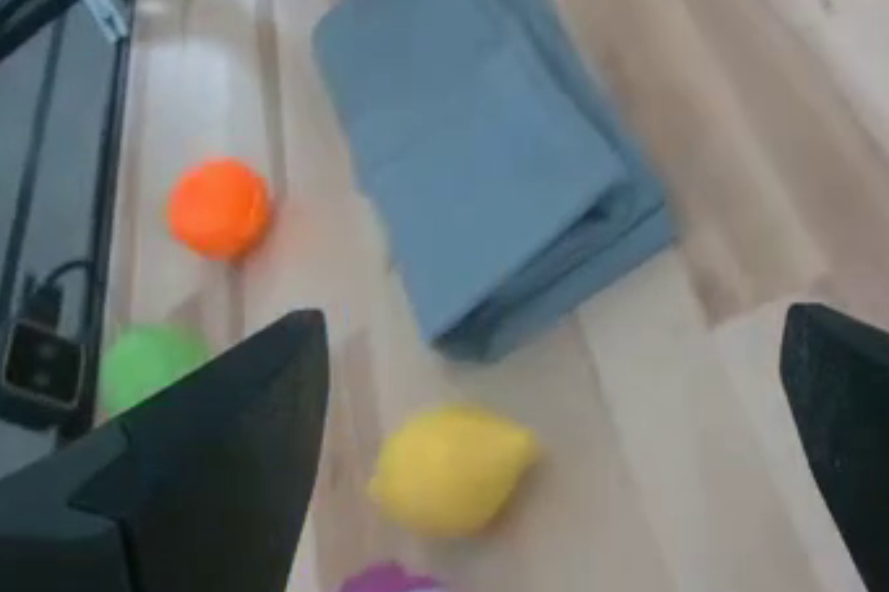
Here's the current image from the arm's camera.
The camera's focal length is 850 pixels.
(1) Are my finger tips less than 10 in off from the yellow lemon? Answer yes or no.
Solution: Yes.
